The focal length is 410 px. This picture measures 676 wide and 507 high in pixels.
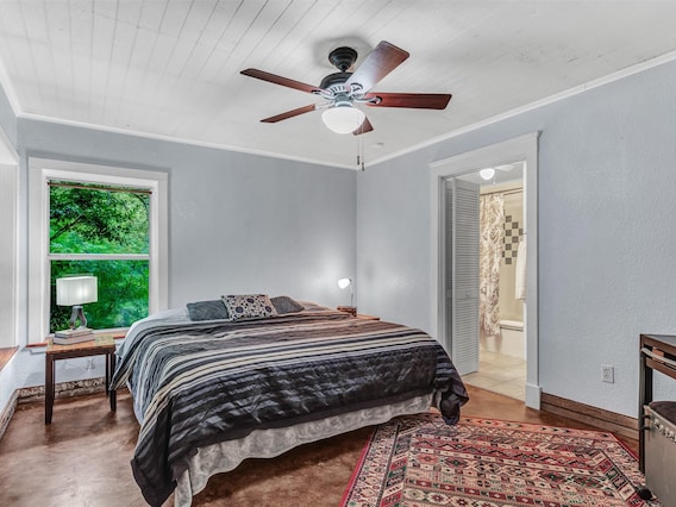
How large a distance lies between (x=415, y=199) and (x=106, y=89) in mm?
2959

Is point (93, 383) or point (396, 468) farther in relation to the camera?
point (93, 383)

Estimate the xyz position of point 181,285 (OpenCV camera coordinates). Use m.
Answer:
(-1.55, 0.31, 4.01)

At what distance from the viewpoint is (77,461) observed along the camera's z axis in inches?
92.0

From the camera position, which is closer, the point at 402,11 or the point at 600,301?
the point at 402,11

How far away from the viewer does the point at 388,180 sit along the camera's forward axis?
4.76m

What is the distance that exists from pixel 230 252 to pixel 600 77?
137 inches

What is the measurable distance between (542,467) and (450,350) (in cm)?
194

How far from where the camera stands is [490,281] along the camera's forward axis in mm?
5584

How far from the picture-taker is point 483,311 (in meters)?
5.48

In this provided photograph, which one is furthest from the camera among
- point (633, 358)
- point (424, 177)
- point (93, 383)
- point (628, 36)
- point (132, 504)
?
point (424, 177)

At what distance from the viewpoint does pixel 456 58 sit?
2.50 m

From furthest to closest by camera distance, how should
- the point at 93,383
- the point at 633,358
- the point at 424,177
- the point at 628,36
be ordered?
the point at 424,177
the point at 93,383
the point at 633,358
the point at 628,36

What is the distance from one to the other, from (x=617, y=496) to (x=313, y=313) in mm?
2363

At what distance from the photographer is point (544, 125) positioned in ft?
10.5

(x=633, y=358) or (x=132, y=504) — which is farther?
(x=633, y=358)

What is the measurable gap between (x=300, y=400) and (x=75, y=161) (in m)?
2.96

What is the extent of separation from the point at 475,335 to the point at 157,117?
149 inches

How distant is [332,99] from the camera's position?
7.89 ft

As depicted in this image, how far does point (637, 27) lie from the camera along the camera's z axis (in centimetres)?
221

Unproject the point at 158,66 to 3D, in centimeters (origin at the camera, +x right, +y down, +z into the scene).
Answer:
(-113, -118, 255)

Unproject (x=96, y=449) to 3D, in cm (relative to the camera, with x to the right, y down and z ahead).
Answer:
(-149, 121, 249)

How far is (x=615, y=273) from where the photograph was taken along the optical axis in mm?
2802
